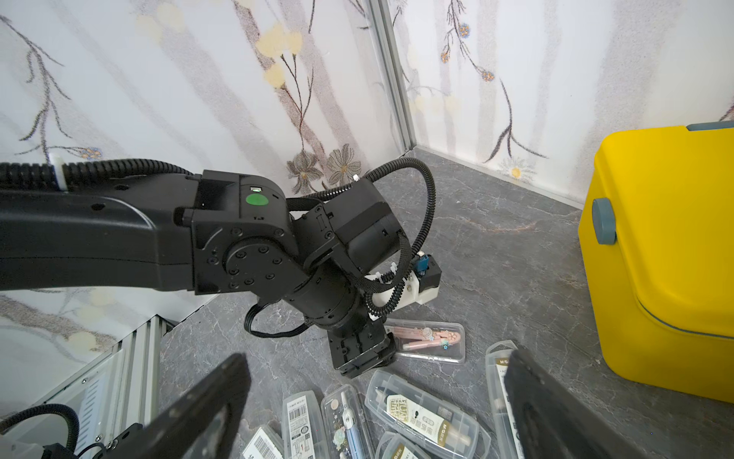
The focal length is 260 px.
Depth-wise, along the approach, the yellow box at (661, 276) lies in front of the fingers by 9.4 cm.
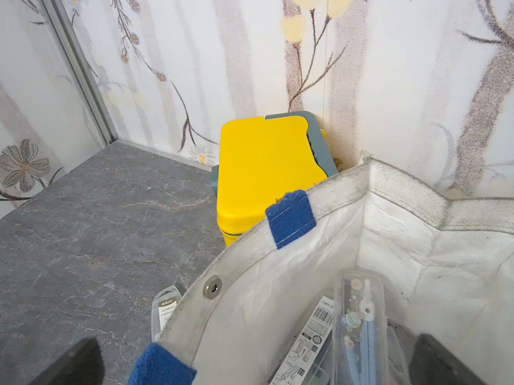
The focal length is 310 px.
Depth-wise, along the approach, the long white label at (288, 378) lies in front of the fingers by 11.0 cm.
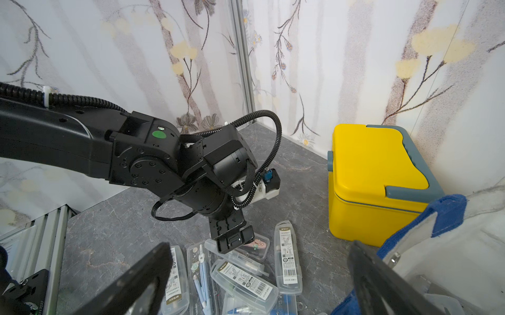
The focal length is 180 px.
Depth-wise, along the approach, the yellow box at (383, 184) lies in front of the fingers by 18.8 cm.
